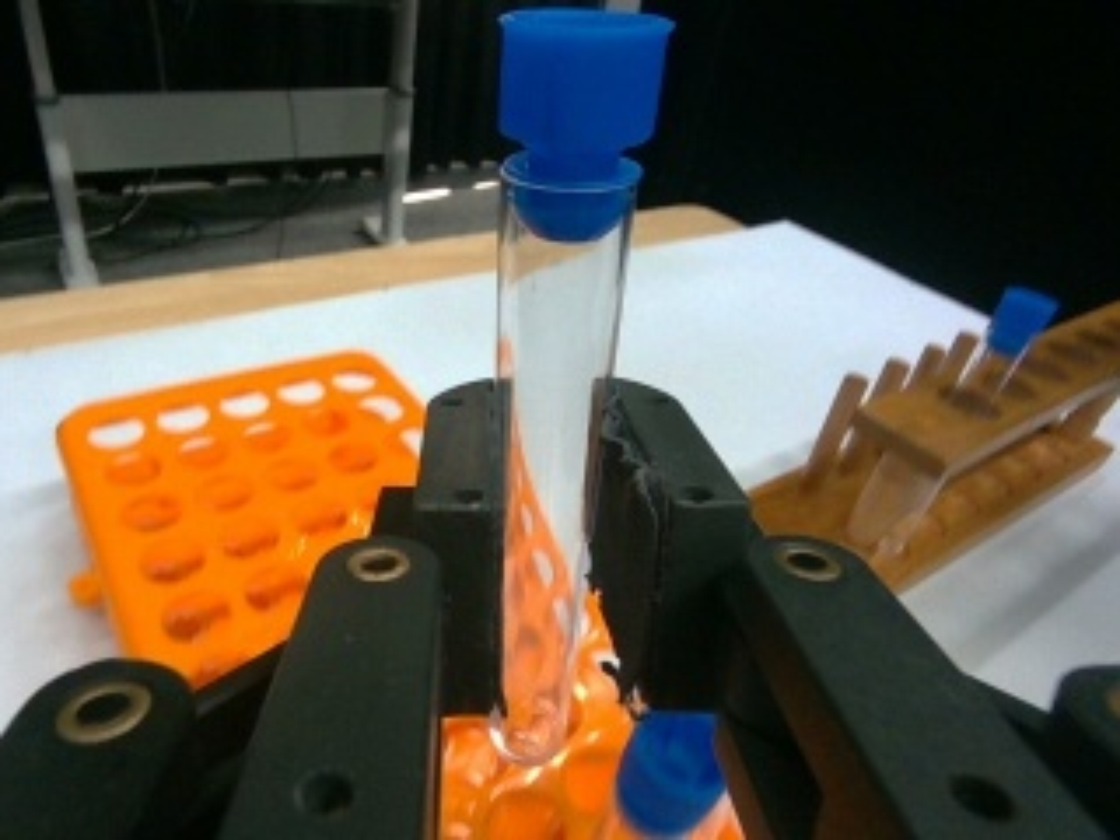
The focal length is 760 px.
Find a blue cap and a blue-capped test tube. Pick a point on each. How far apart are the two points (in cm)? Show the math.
Blue cap: pixel (1023, 309), depth ≈ 25.5 cm
Blue-capped test tube: pixel (582, 54), depth ≈ 5.9 cm
Difference across the image ≈ 17.7 cm
Depth difference = 25.5 - 5.9 = 19.6 cm
Distance = √(difference across the image² + depth difference²) = √(17.7² + 19.6²) = 26.4 cm
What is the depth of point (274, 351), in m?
0.402
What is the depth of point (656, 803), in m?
0.112
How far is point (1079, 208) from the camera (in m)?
0.895
